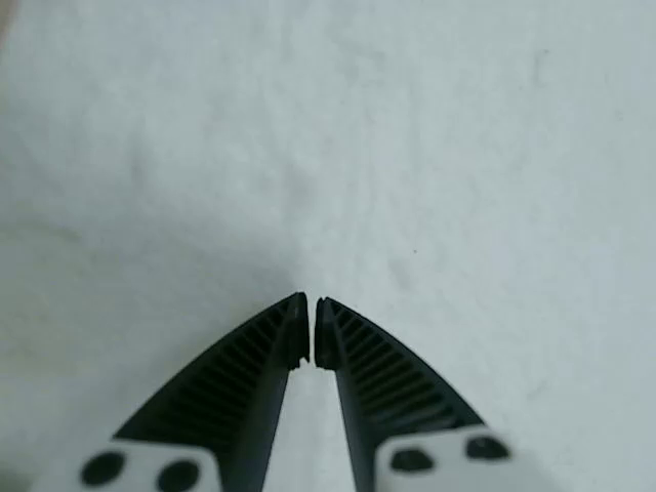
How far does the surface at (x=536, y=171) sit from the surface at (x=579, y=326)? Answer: Roughly 5.6 centimeters.
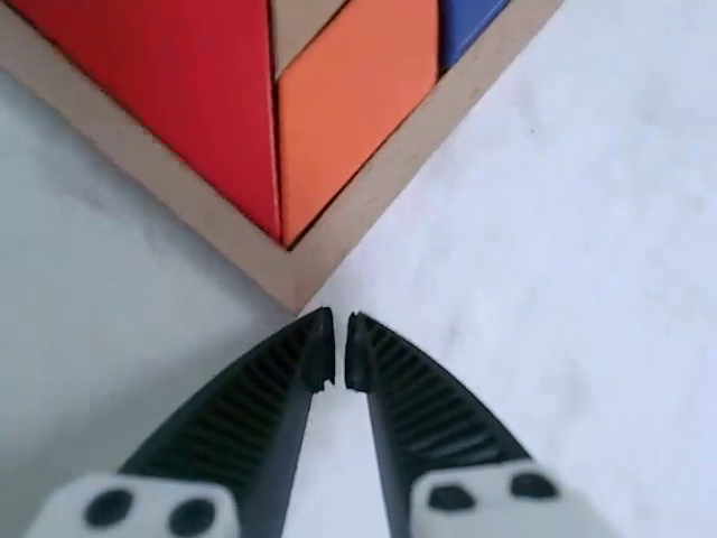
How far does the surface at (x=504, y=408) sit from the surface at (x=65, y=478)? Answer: Roughly 10.3 centimeters.
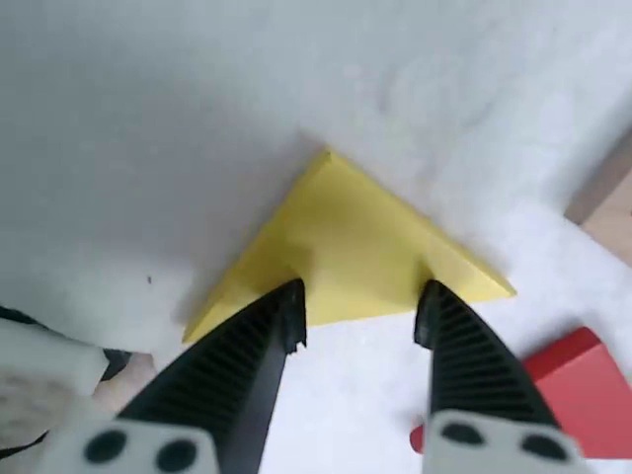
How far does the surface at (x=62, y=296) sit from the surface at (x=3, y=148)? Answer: Roughly 4.0 centimeters.
